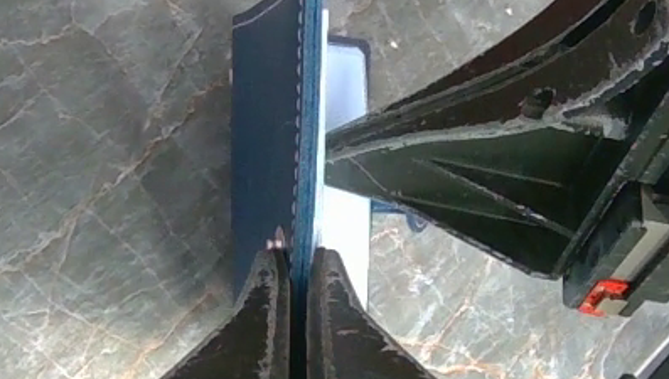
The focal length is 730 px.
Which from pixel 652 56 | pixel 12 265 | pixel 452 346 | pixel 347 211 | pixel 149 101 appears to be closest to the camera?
pixel 652 56

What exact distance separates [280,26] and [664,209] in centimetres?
10.4

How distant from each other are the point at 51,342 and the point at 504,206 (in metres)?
0.134

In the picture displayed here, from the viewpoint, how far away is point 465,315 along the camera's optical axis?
1.039 feet

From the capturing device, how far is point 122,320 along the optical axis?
21.2cm

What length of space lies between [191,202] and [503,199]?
9.3cm

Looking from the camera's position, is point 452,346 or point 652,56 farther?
point 452,346

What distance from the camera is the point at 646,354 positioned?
0.429 m

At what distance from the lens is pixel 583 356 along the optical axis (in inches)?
15.08

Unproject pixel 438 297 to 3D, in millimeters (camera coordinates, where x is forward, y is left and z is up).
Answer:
(303, -43, -44)

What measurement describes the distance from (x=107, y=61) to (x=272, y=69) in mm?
83

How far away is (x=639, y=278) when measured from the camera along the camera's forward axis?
0.193 meters

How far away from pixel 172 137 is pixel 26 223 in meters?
0.049

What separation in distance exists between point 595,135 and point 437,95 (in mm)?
48

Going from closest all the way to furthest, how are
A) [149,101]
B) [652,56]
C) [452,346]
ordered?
[652,56], [149,101], [452,346]

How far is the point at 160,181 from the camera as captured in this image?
0.216 m

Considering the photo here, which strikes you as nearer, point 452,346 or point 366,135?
point 366,135

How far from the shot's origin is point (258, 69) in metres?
0.145

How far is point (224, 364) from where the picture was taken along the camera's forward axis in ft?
0.295

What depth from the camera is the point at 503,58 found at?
0.639 feet

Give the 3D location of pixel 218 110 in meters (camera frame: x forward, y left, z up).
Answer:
(0.226, 0.037, 0.025)

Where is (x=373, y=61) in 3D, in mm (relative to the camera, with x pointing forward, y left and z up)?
(266, -14, 47)

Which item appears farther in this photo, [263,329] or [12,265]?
[12,265]
